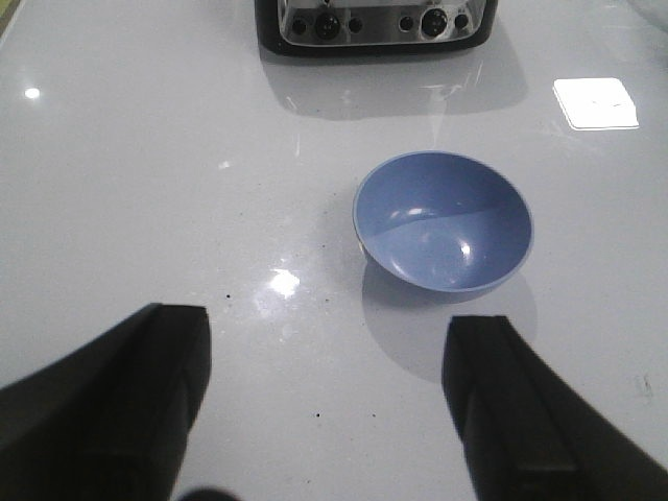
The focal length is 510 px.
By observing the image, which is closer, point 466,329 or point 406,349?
point 466,329

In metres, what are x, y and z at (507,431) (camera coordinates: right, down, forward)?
(0.026, 0.030, 0.077)

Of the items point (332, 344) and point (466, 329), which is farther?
point (332, 344)

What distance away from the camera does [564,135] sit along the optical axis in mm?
521

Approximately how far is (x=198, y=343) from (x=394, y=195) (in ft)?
1.131

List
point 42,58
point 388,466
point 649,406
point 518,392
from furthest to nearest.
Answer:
point 42,58 > point 649,406 > point 388,466 > point 518,392

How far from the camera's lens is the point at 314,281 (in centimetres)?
41.6

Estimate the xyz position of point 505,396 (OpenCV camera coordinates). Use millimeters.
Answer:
(28, 28, 84)

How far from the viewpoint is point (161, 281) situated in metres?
0.415

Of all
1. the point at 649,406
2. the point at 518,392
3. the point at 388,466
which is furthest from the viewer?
the point at 649,406

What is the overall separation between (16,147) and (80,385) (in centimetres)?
51.7

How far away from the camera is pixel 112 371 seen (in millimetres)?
86

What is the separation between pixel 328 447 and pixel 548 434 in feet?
0.952

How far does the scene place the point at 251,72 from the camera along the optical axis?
0.581 metres

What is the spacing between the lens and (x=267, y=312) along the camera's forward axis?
1.306 feet

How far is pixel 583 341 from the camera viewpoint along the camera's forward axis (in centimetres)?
38.6

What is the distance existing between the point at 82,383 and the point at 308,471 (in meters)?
0.286

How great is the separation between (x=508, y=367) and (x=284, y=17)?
524 millimetres

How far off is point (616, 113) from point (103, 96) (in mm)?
543

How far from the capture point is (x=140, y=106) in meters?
0.543

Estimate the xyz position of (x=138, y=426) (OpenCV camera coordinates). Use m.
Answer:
(-0.030, 0.030, 0.078)

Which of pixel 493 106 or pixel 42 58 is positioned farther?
pixel 42 58

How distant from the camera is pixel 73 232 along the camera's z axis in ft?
1.456
